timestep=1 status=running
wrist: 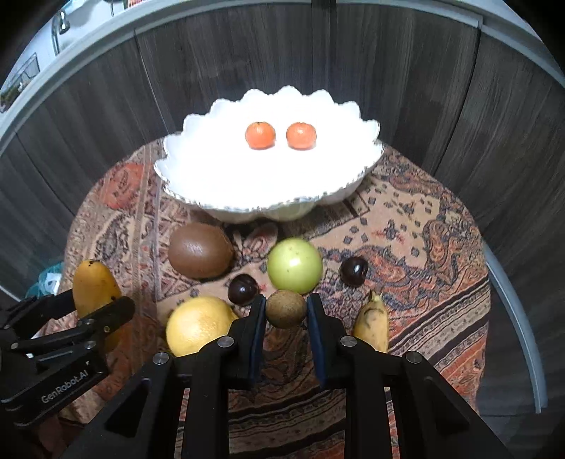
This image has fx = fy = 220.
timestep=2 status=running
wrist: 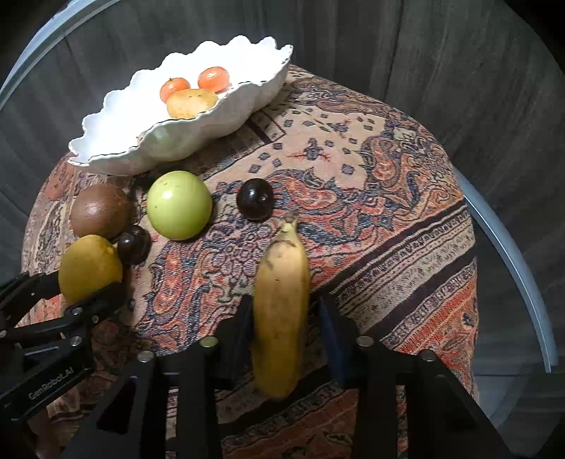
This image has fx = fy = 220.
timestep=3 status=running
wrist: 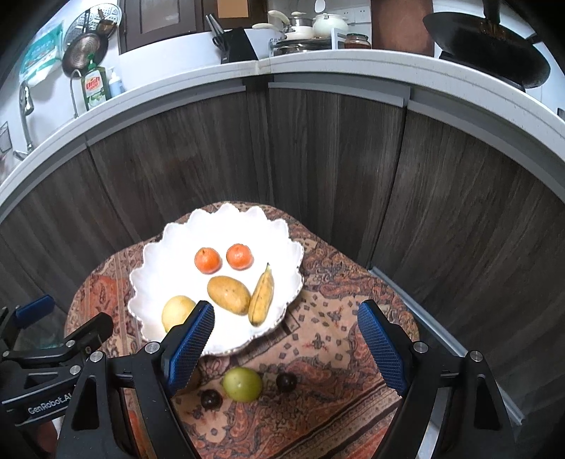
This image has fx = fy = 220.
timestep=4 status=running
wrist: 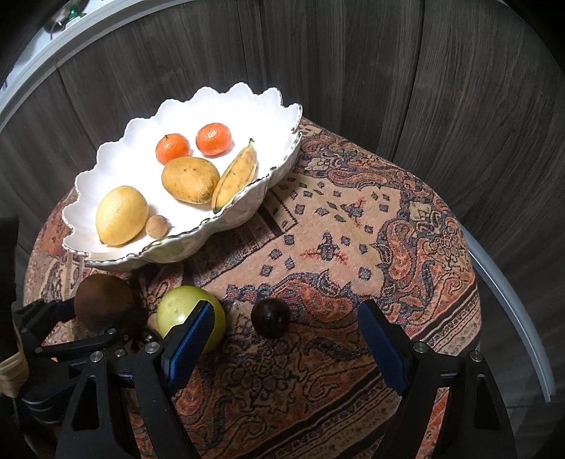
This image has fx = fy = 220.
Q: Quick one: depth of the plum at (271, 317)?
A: Depth: 13.0 cm.
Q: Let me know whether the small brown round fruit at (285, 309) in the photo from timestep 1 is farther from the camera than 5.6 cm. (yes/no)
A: Yes.
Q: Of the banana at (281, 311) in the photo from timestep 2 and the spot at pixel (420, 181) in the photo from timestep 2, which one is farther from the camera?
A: The spot at pixel (420, 181) in the photo from timestep 2.
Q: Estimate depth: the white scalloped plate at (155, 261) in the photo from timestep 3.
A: The white scalloped plate at (155, 261) in the photo from timestep 3 sits about 34.6 cm away.
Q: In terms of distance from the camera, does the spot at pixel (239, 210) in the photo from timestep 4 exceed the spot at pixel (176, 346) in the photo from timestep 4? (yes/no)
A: Yes.
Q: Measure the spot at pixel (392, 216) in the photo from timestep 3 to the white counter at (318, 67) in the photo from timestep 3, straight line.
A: Approximately 28.0 cm.
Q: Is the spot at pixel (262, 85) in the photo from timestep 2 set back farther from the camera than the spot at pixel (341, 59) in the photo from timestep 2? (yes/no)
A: No.
